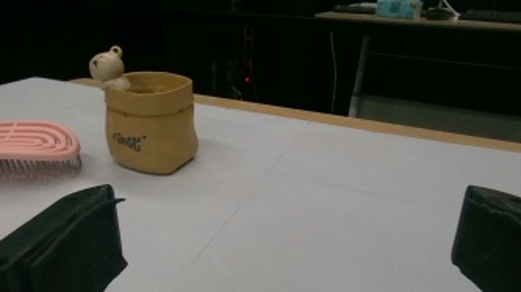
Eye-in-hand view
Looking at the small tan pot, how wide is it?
75 millimetres
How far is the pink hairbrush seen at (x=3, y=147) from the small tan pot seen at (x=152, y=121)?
129 millimetres
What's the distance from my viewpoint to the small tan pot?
284 millimetres
